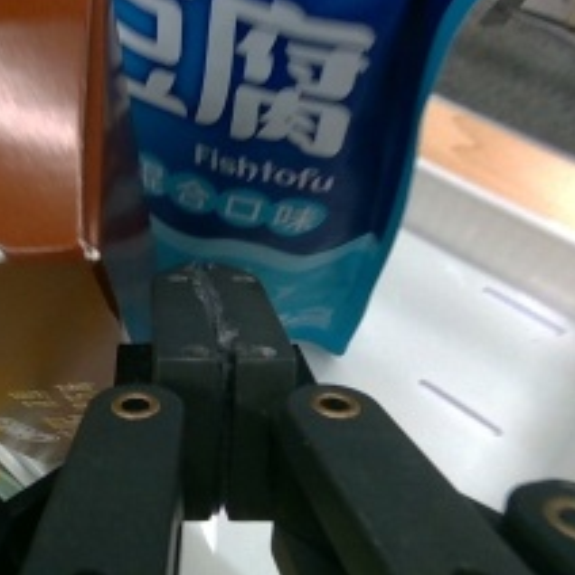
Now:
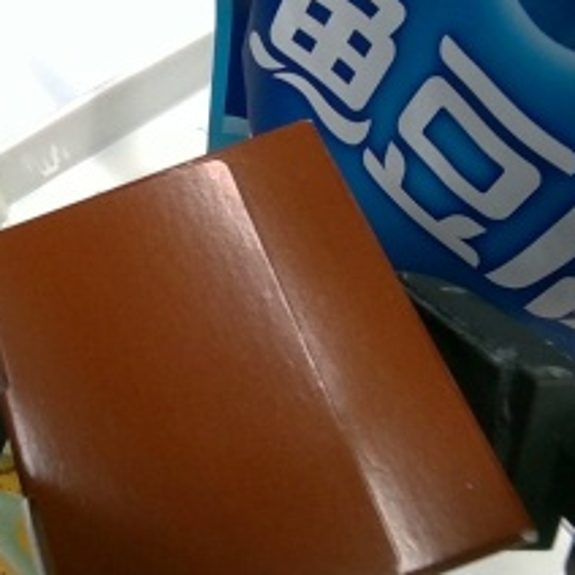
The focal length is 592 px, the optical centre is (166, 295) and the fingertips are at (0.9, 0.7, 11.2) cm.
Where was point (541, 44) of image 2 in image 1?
out of view
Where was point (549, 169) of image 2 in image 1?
[181, 0]
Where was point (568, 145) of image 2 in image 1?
out of view
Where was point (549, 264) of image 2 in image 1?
[222, 84]
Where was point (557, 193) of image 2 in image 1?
[195, 18]
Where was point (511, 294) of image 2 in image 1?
[216, 129]
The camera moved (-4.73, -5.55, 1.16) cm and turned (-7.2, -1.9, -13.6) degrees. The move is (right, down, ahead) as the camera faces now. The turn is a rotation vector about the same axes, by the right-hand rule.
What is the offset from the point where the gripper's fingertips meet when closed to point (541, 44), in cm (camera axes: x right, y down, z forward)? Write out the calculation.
Same point in image 1: out of view, so can't triangulate
Estimated depth ≈ 10.4 cm
Right of the camera = (x - centre x) * depth / focal length = (541 - 166) * 10.4 / 592 = 6.6 cm
Down from the camera = (y - centre y) * depth / focal length = (44 - 295) * 10.4 / 592 = -4.4 cm
Offset = (right, down, depth) - fingertips = (6.6, -4.4, 10.4) - (0.9, 0.7, 11.2) = (5.7, -5.1, -0.8) cm
Between the fingers? no
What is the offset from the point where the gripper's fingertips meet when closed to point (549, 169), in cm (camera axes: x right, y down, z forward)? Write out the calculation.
Same point in image 1: (181, 0)
Lens distortion: small
Without the rotation = (181, 0) rotated by (7.2, 1.9, 13.6) degrees = (286, -85)
Shift in x = 286 - 549 = -263 px
Pixels from centre = 286 - 166 = 120 px
Depth = (focal length * move right - pixels from centre * move ahead) / shift = (592 * (-4.73) - 120 * 1.16) / (-263) = (-2800.16 - 139.2) / (-263) = -2939.36 / (-263) = 11.2 cm
Right of the camera = (x - centre x) * depth / focal length = (549 - 166) * 11.2 / 592 = 7.2 cm
Down from the camera = (y - centre y) * depth / focal length = (169 - 295) * 11.2 / 592 = -2.4 cm
Offset = (right, down, depth) - fingertips = (7.2, -2.4, 11.2) - (0.9, 0.7, 11.2) = (6.3, -3.1, 0.0) cm
Between the fingers? no
